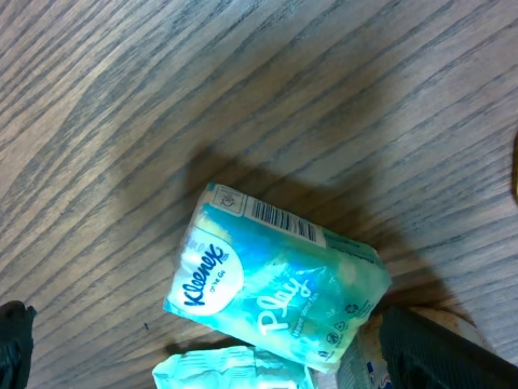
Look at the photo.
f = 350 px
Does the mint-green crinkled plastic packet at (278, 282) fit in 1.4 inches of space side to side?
No

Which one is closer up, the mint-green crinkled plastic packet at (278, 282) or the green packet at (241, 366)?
mint-green crinkled plastic packet

